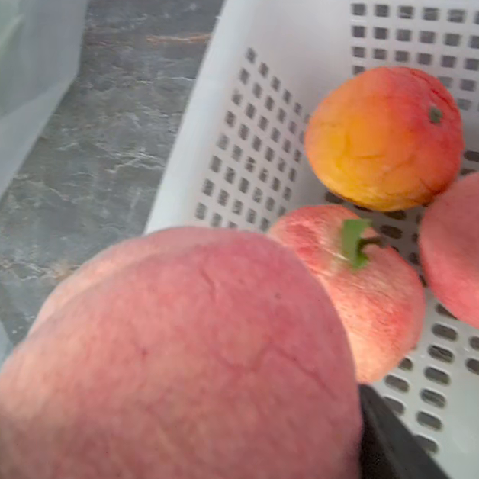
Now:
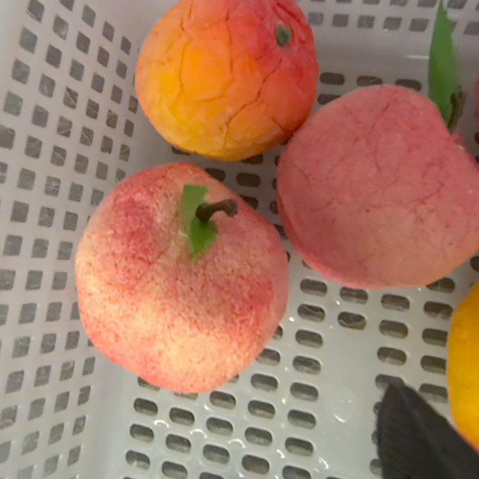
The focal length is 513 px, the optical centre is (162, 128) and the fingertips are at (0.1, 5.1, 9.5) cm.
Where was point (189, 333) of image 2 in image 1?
[342, 330]
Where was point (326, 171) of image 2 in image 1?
[465, 225]
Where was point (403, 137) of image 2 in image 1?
out of view
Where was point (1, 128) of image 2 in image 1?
[214, 157]
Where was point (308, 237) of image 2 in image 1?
[444, 278]
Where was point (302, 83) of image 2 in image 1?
[448, 154]
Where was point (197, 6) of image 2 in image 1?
[365, 85]
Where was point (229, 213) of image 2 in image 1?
[380, 247]
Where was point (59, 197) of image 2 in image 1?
[241, 217]
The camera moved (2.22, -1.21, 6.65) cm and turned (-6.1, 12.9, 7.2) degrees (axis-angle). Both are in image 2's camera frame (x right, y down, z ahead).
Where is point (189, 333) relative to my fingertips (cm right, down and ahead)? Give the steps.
In image 1: (342, 330)
Lens distortion: small
With the camera's turn undone = (342, 330) rotated by (6.1, -12.9, -7.2) degrees = (235, 245)
Shift in y = 245 - 333 = -88 px
Pixels from centre = 245 - 128 = 117 px
Depth = (focal length * move down - pixels from centre * move ahead) / shift = (513 * (-1.21) - 117 * 6.65) / (-88) = (-620.73 - 778.05) / (-88) = -1398.78 / (-88) = 15.9 cm
Right of the camera: about 0.8 cm
Down from the camera: about 5.9 cm
From the fingertips = (right, down, depth) - fingertips = (0.8, 5.9, 15.9) - (0.1, 5.1, 9.5) = (0.7, 0.8, 6.4) cm
Between the fingers? no
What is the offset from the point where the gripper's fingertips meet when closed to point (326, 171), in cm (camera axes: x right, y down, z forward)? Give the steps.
In image 1: (465, 225)
Lens distortion: small, but non-square pixels can throw off triangulation
Estimated depth: about 16.4 cm
Right of the camera = (x - centre x) * depth / focal length = (326 - 162) * 16.4 / 513 = 5.2 cm
Down from the camera = (y - centre y) * depth / focal length = (171 - 128) * 16.4 / 513 = 1.4 cm
From the fingertips = (right, down, depth) - fingertips = (5.2, 1.4, 16.4) - (0.1, 5.1, 9.5) = (5.1, -3.7, 6.9) cm
Between the fingers? no
